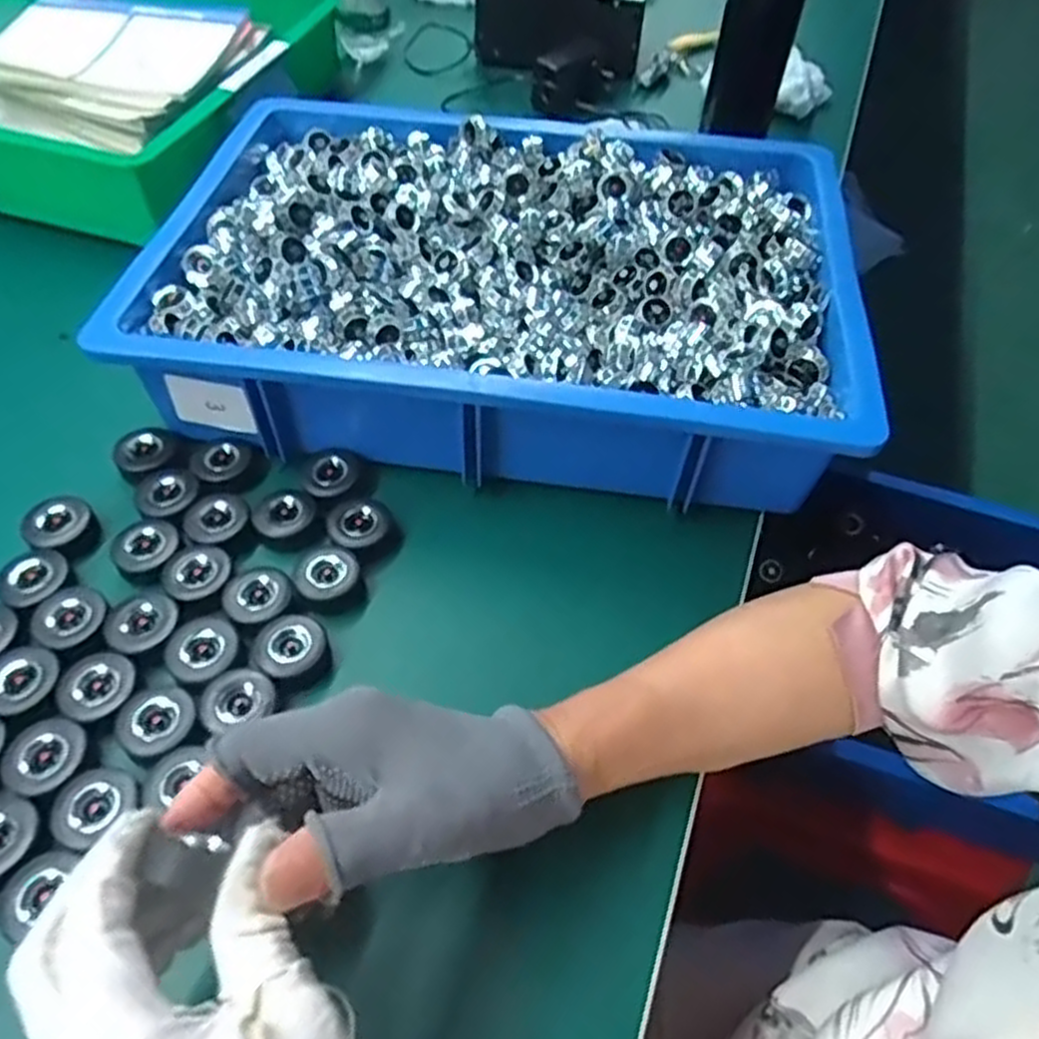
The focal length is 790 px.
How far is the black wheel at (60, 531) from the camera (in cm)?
46.0
